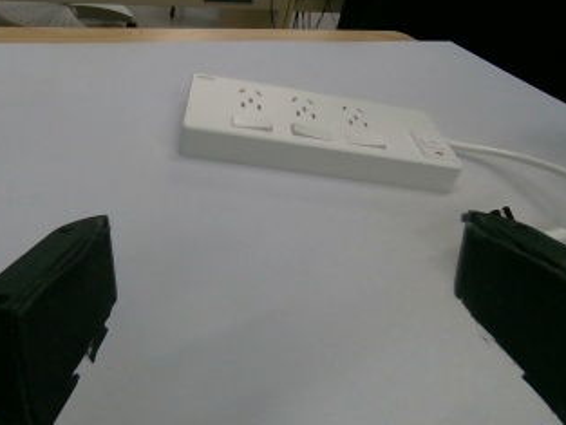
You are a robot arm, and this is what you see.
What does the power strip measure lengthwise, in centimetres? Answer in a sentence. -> From one end to the other, the power strip is roughly 20.7 cm.
